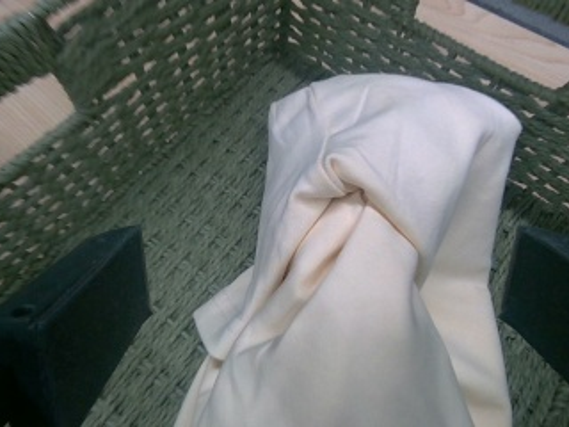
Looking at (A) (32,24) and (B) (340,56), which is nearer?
(A) (32,24)

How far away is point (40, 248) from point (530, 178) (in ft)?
0.90

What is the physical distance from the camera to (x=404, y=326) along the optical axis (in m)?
0.12

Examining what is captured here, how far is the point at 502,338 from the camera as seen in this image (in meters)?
0.20

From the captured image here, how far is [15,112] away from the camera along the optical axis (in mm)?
258

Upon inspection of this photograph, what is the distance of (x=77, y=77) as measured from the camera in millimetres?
156

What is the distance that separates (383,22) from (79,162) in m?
0.17

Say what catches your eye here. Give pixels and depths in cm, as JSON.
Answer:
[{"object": "basket wall", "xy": [182, 61], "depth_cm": 20.2}, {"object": "folded cloth", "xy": [377, 267], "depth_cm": 12.2}]

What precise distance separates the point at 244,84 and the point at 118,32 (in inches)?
4.43

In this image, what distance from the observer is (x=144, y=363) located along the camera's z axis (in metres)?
0.19

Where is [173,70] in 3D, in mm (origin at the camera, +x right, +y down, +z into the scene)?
(-58, -74, 201)

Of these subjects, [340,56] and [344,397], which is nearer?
[344,397]

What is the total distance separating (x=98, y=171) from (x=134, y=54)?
6.5cm

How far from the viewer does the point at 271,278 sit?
13.7 cm

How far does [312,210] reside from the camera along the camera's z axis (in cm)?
13.7

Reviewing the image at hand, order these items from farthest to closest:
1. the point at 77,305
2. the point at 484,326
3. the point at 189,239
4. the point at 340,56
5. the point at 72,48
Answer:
the point at 340,56
the point at 189,239
the point at 484,326
the point at 72,48
the point at 77,305

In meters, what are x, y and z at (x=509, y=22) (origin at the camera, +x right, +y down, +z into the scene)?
(0.180, -0.153, 0.304)

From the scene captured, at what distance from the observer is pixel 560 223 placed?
222 millimetres
